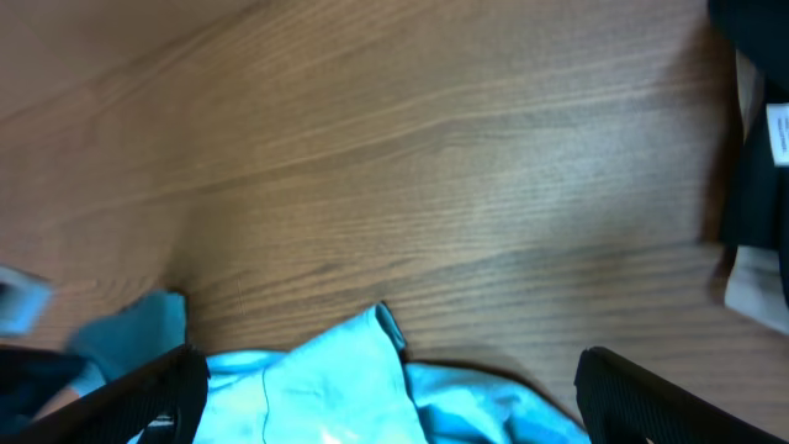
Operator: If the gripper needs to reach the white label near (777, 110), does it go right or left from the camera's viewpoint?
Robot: Right
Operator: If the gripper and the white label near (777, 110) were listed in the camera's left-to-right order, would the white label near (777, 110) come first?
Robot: No
